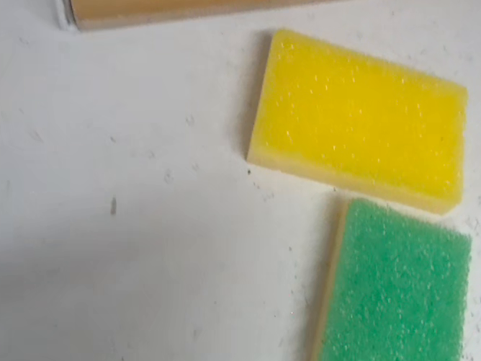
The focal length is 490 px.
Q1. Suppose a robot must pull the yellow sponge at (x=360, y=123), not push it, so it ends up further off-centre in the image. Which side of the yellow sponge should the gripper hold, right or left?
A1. right

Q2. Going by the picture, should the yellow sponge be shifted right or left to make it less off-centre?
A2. left

